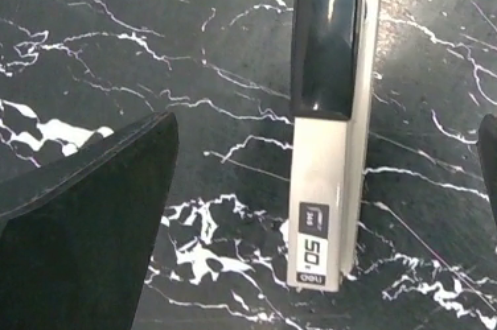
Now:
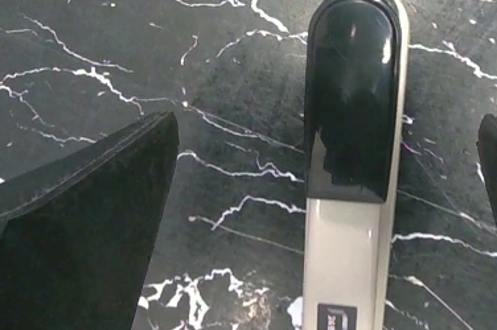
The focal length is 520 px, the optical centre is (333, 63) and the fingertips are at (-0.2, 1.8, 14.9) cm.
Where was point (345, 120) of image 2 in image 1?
[320, 55]
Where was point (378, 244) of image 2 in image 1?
[347, 156]
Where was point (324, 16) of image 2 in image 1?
out of view
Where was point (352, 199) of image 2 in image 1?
[326, 118]
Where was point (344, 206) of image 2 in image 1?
[320, 123]
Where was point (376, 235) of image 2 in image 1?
[344, 147]
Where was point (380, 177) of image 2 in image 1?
[346, 101]
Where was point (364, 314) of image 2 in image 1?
[335, 212]
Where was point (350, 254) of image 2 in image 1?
[325, 161]
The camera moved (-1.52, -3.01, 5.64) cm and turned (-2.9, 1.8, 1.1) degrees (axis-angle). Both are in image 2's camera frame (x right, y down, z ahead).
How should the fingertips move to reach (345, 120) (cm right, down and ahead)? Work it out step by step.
In image 1: (320, 55)
Lens distortion: small
Without the rotation = (320, 55) rotated by (2.9, -1.8, -1.1) degrees = (303, 29)
Parallax in y = 29 - 120 = -91 px
Pixels from centre = 29 - 63 = -34 px
Depth = (focal length · move down - pixels from centre · move ahead) / parallax = (520 · (-3.01) - (-34) · 5.64) / (-91) = (-1565.2 - (-191.76)) / (-91) = -1373.44 / (-91) = 15.1 cm
Right of the camera = (x - centre x) · depth / focal length = (345 - 333) · 15.1 / 520 = 0.3 cm
Down from the camera = (y - centre y) · depth / focal length = (120 - 63) · 15.1 / 520 = 1.7 cm
Offset = (right, down, depth) - fingertips = (0.3, 1.7, 15.1) - (-0.2, 1.8, 14.9) = (0.5, -0.1, 0.2) cm
Is that point where the fingertips would close? yes
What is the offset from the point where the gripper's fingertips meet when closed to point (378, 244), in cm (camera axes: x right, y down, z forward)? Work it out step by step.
In image 1: (347, 156)
Lens distortion: small
Without the rotation = (347, 156) rotated by (2.9, -1.8, -1.1) degrees = (332, 129)
Parallax in y = 129 - 244 = -115 px
Pixels from centre = 129 - 63 = 66 px
Depth = (focal length · move down - pixels from centre · move ahead) / parallax = (520 · (-3.01) - 66 · 5.64) / (-115) = (-1565.2 - 372.24) / (-115) = -1937.44 / (-115) = 16.8 cm
Right of the camera = (x - centre x) · depth / focal length = (378 - 333) · 16.8 / 520 = 1.5 cm
Down from the camera = (y - centre y) · depth / focal length = (244 - 63) · 16.8 / 520 = 5.8 cm
Offset = (right, down, depth) - fingertips = (1.5, 5.8, 16.8) - (-0.2, 1.8, 14.9) = (1.7, 4.0, 1.9) cm
Is that point where the fingertips would close? no
